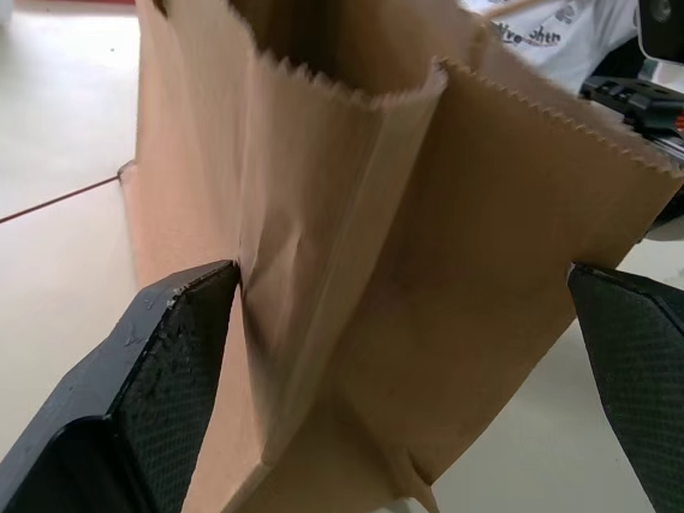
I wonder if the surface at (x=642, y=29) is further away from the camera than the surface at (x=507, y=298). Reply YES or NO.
YES

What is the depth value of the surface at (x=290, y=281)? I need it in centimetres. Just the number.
7.9

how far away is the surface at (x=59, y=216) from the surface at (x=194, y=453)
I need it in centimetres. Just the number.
19.4

